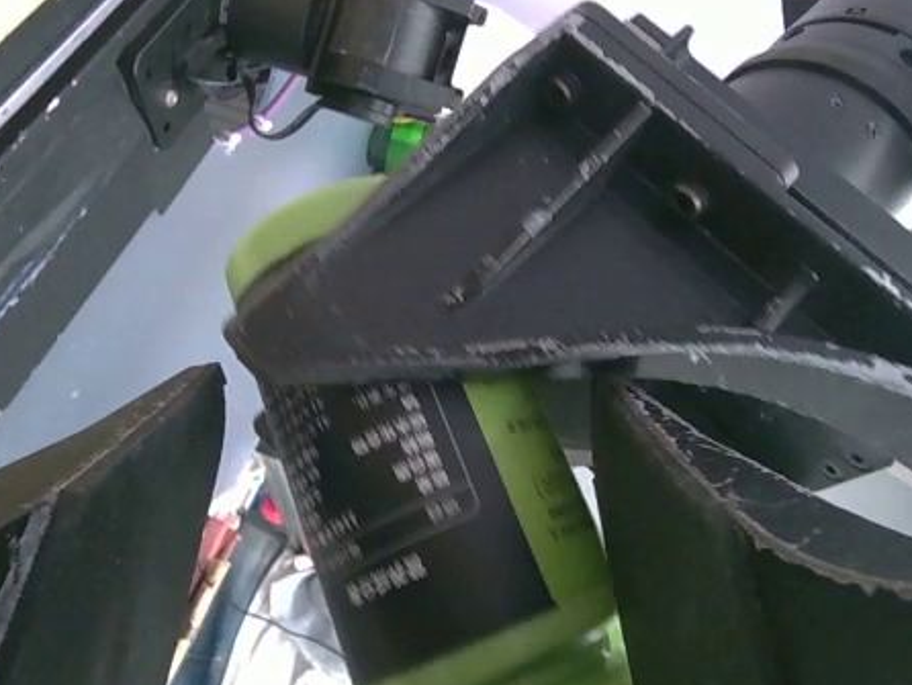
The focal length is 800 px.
Input: depth from camera for the green bottle seen at 454,542
Output: Around 12.0 cm.
Input: To get my fingers lined up with the green bottle seen at 454,542, which way and how far do I move sideways?
Output: Should be 0.9 cm to the right.
